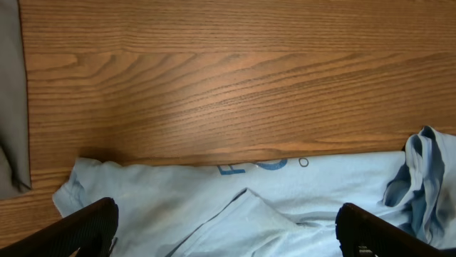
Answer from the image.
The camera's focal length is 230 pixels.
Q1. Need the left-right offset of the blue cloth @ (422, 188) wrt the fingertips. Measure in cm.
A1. 29.9 to the right

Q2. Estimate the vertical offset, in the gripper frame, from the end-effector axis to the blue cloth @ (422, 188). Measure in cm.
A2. 16.6 down

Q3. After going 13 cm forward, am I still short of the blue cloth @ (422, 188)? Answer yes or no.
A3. yes

